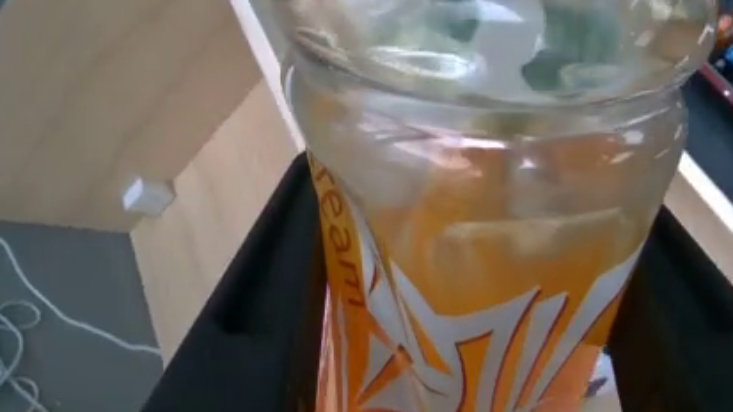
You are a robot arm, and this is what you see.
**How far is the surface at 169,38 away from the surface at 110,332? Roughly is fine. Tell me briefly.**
roughly 0.7 metres

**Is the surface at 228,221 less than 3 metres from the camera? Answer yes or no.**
yes

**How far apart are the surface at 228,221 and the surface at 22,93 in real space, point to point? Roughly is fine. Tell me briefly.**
It comes to 0.5 metres.

